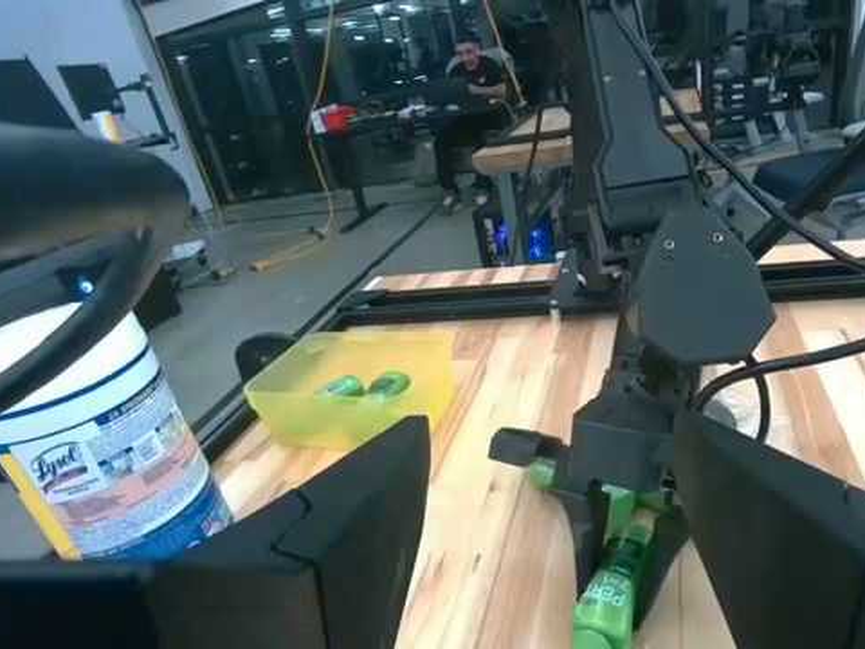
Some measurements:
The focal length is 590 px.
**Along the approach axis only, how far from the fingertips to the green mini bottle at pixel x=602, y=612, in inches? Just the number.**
6.2

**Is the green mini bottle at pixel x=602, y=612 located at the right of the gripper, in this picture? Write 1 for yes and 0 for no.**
1

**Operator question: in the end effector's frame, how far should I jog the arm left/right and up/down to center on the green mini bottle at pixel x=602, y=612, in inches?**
1.8 right; 8.1 down

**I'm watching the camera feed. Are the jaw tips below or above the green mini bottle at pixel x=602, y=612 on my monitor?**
above

